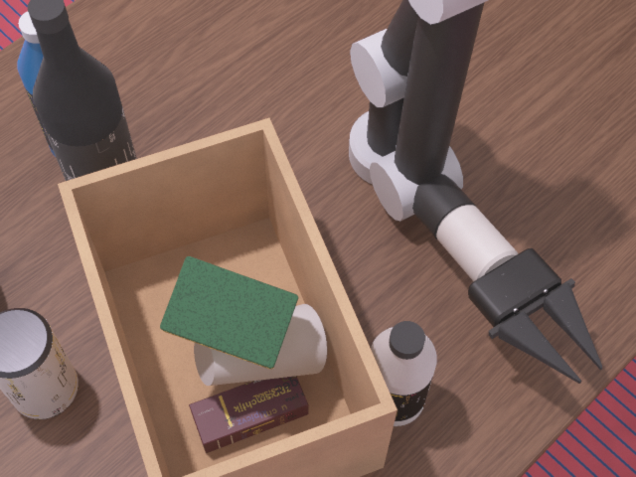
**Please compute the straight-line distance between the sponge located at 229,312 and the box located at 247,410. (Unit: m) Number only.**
0.125

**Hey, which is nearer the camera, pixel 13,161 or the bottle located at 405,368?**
bottle located at 405,368

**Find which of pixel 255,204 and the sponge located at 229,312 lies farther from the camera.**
pixel 255,204

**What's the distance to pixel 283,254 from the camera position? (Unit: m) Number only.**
1.067

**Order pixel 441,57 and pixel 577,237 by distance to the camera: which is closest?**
pixel 441,57

